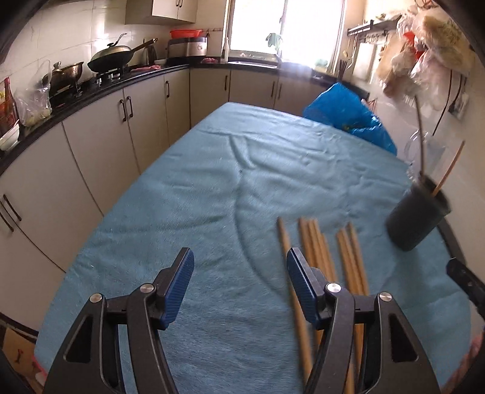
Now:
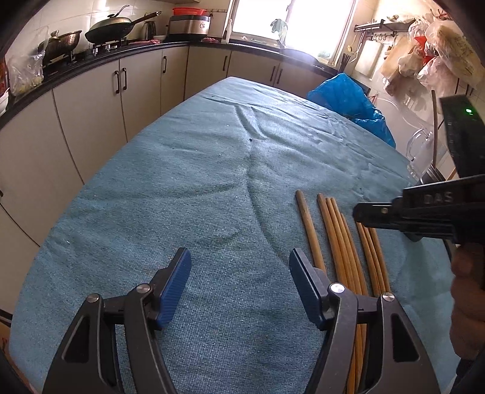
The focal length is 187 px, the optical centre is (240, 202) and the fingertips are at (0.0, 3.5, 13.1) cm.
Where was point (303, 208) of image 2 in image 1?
[283, 233]
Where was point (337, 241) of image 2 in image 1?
[314, 260]
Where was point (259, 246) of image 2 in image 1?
[240, 267]
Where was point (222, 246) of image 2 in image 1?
[210, 268]
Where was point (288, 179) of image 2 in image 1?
[272, 206]
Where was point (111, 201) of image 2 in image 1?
[124, 234]
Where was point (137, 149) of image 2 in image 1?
[142, 189]
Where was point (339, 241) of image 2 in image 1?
[317, 260]
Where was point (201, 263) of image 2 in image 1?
[194, 280]
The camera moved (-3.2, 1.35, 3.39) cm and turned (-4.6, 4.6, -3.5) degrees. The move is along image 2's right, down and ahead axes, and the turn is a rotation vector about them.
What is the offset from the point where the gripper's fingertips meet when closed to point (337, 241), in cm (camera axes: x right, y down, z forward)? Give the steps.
In image 1: (314, 260)
Lens distortion: too large to triangulate
Depth by eye ≈ 15.6 cm
Right of the camera ≈ 9.1 cm
Down from the camera ≈ 3.6 cm
From the fingertips = (right, down, depth) − fingertips = (9.1, 3.6, 15.6) − (0.0, 3.5, 13.1) = (9.1, 0.1, 2.5) cm
If I closed now, would that point be between the fingertips? no
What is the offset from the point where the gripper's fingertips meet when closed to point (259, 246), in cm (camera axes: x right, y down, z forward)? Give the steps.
In image 1: (240, 267)
Lens distortion: small
Corrected for the turn = (240, 267) rotated by (4.6, -4.6, 3.5) degrees = (222, 250)
Parallax in x = 222 − 259 = -37 px
Pixels from centre = 222 − 240 = -18 px
Depth = (focal length × move right − pixels from centre × move ahead) ÷ parallax = (187 × (-3.2) − (-18) × 3.39) ÷ (-37) = (-598.4 − (-61.02)) ÷ (-37) = -537.38 ÷ (-37) = 14.5 cm
Right of the camera = (x − centre x) × depth ÷ focal length = (259 − 240) × 14.5 ÷ 187 = 1.5 cm
Down from the camera = (y − centre y) × depth ÷ focal length = (246 − 202) × 14.5 ÷ 187 = 3.4 cm
From the fingertips = (right, down, depth) − fingertips = (1.5, 3.4, 14.5) − (0.0, 3.5, 13.1) = (1.5, -0.1, 1.4) cm
If I closed now, would that point be between the fingertips? maybe
